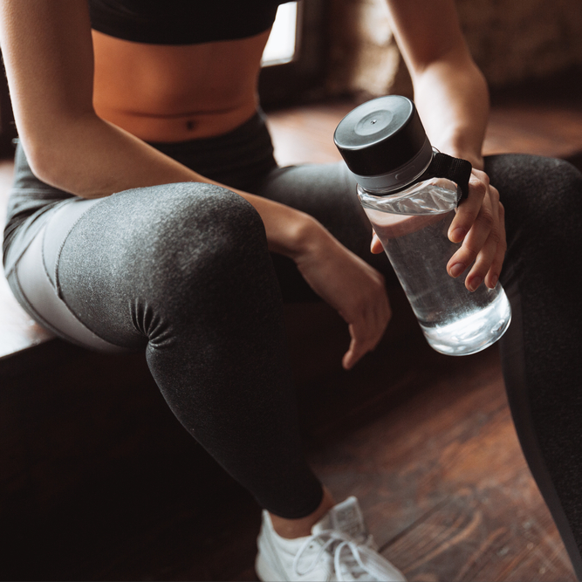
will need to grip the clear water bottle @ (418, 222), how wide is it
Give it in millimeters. Roughly 79 mm.
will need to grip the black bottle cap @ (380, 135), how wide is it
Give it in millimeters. Roughly 61 mm.
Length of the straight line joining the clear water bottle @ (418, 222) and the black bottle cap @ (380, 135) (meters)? It comes to 0.122 m.
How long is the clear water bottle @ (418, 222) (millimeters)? Roughly 217 mm.
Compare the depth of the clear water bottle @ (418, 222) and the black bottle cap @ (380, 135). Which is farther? the clear water bottle
